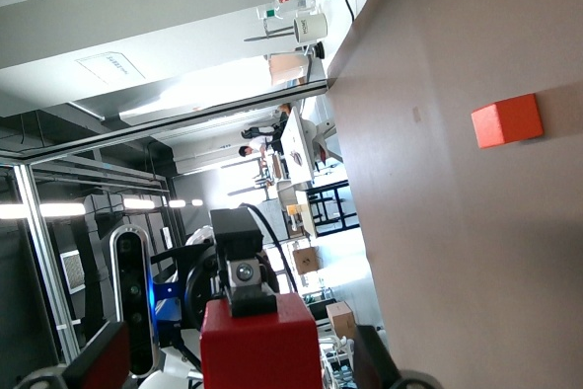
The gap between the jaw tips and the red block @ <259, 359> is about 2.1 centimetres.
